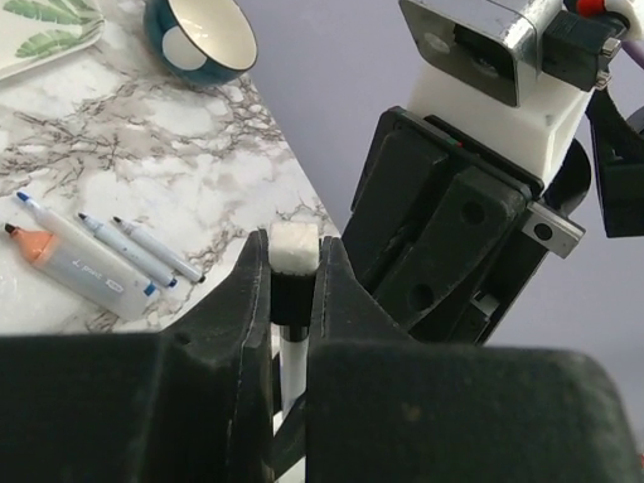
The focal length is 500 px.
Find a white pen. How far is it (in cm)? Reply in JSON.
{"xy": [105, 233], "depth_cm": 35.3}
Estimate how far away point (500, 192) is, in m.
0.15
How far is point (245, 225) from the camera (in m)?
0.48
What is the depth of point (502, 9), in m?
0.13
